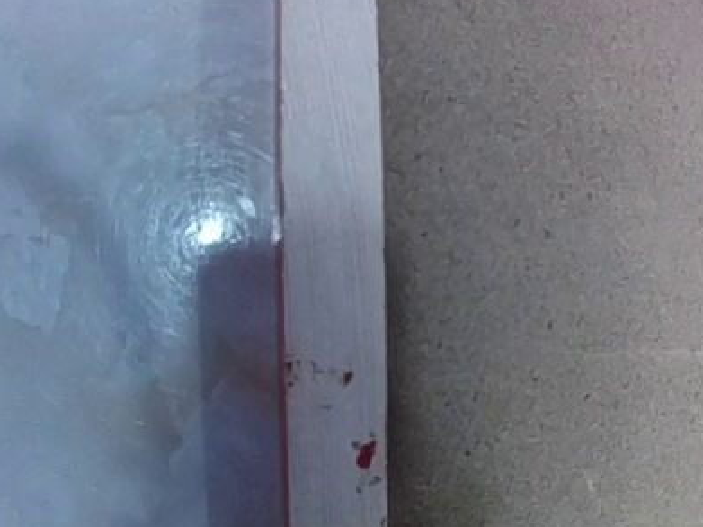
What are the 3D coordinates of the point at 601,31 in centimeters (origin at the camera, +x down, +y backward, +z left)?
(-4.6, -11.3, -4.9)

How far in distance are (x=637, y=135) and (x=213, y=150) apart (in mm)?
80

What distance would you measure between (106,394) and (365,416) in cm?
4.7

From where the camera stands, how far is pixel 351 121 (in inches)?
3.75

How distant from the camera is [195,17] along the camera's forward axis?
0.111 meters

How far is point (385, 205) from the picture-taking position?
0.105 metres

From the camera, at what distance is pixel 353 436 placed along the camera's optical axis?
9.4 centimetres

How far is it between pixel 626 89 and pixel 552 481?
76mm

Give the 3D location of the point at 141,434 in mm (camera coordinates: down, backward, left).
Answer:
(30, -106, 38)

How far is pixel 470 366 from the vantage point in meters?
0.106

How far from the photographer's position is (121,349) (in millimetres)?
107

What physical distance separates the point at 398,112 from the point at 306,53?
0.065ft

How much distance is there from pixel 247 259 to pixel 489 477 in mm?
58

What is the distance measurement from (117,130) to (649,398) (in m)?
0.111

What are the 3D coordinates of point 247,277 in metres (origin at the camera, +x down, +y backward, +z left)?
(0.002, -0.110, 0.018)

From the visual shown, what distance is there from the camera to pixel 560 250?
11.0 cm

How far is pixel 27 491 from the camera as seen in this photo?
0.336 ft

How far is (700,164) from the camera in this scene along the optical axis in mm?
115
